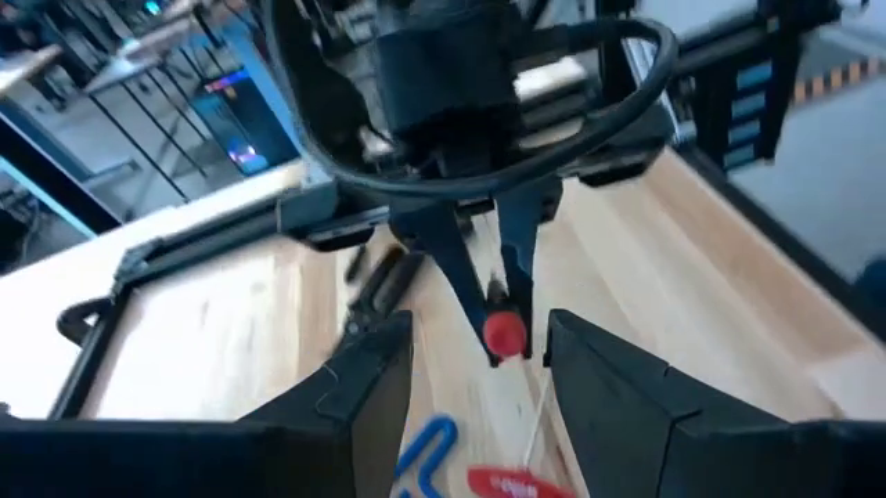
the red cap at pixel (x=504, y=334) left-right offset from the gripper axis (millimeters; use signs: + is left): -9
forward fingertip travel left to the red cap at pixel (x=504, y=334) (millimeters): 31
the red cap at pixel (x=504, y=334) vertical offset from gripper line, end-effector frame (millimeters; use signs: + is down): 19
